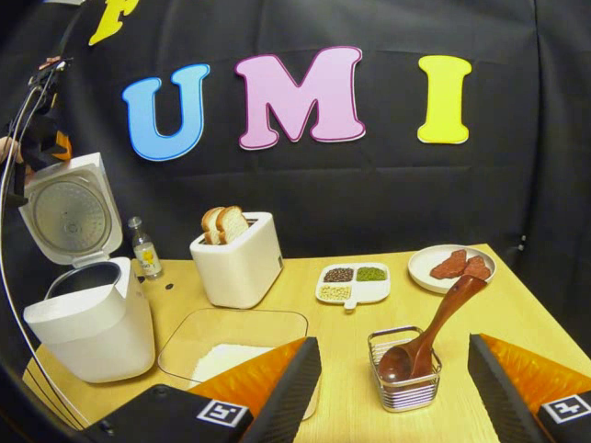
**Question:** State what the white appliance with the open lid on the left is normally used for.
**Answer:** Cooking rice.

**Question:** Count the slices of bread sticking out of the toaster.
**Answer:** There are two slices of bread sticking out of the toaster.

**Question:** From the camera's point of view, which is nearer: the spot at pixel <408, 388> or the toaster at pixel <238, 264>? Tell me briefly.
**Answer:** That's the spot at pixel <408, 388>.

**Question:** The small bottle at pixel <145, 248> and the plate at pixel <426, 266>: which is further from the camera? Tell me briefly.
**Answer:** I'd go with the small bottle.

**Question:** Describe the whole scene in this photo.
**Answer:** A light wooden table is set with kitchen items, including a toaster with bread, an open white rice cooker, a bottle, a clear tray holding something white, a divided dish, a plate of reddish-brown food and a wire basket with a wooden spoon. Behind it hangs a black cloth with large colourful letters. Orange and black gripper fingers with square markers reach in from the bottom.

